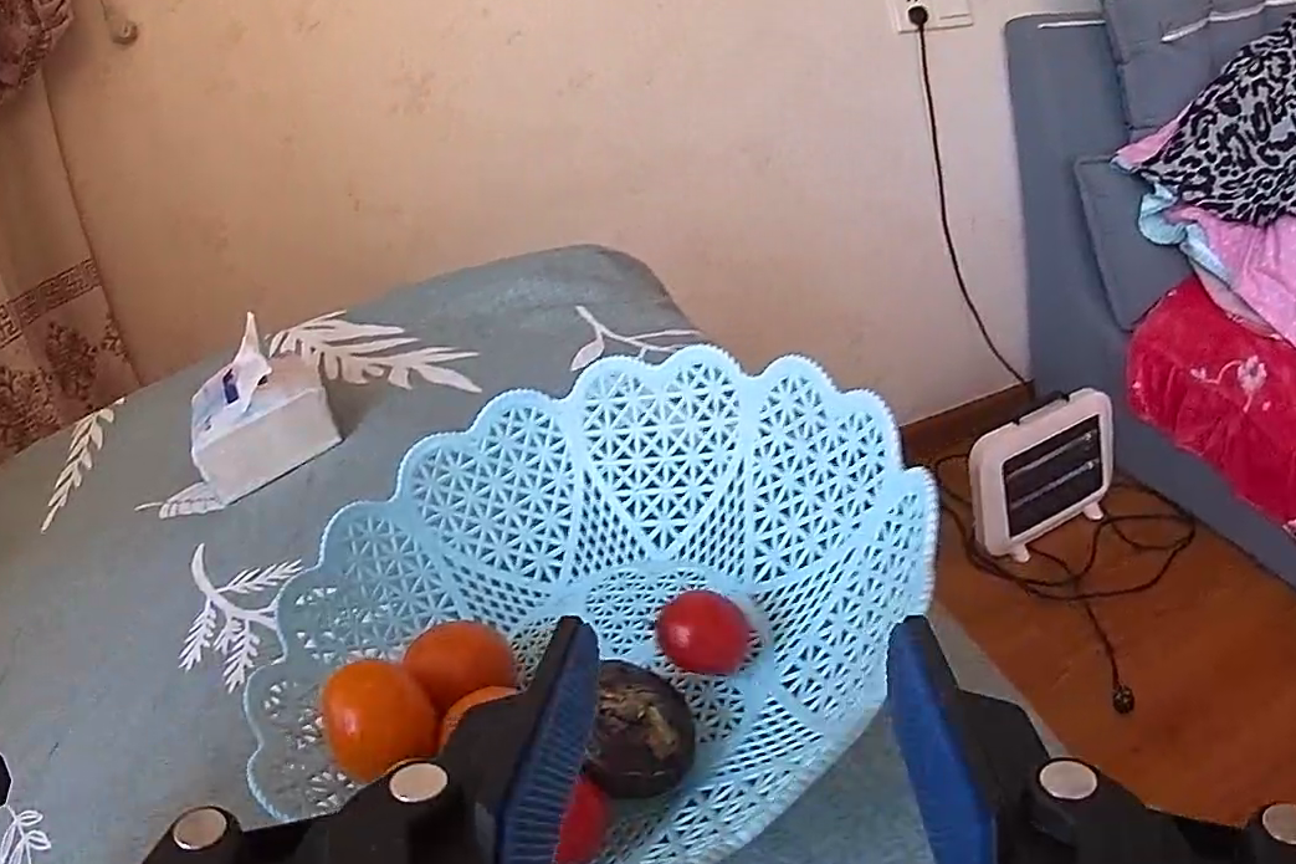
<question>is the red tomato at (706, 632) less than 1.8 centimetres across</question>
<answer>no</answer>
<question>Please state how far the dark purplish fruit at (644, 732) has to travel left/right, up/down and forward/back, in directions relative to the camera, to get to the red tomato at (706, 632).</question>
<answer>right 1.5 centimetres, up 2.0 centimetres, forward 3.2 centimetres</answer>
<question>vertically in the picture, does the red tomato at (706, 632) go down or up to reach the pale blue lattice basket at (644, 486)?</question>
<answer>up</answer>
<question>How does the pale blue lattice basket at (644, 486) compare with the dark purplish fruit at (644, 732) in distance from the camera? Answer farther or closer.</question>
<answer>farther</answer>
